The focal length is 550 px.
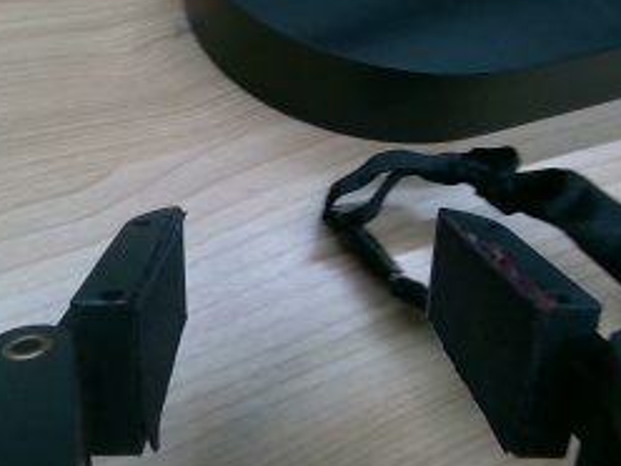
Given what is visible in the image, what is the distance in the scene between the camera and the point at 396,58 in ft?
0.630

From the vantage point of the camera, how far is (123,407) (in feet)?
0.230

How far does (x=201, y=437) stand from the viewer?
12.2 cm

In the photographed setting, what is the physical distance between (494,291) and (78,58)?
0.513ft

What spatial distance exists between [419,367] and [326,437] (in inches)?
1.15

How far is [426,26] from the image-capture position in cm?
20.2

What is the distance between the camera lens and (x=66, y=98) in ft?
0.545

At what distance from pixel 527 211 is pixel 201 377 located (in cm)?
9.0

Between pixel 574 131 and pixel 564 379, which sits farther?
pixel 574 131

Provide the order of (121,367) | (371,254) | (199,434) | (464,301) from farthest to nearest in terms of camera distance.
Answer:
(371,254), (199,434), (464,301), (121,367)

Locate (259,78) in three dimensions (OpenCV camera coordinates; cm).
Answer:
(-1.6, -4.8, 16.8)

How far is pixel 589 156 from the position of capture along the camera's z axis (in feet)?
0.596

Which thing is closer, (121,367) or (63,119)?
(121,367)

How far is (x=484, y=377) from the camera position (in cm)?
8.4

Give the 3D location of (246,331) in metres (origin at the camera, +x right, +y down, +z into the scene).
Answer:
(-0.016, 0.025, 0.136)

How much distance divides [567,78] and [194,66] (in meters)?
0.117

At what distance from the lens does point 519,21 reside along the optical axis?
0.210m

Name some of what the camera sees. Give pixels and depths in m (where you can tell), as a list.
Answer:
- tray [482, 33]: 0.204 m
- bow tie [607, 231]
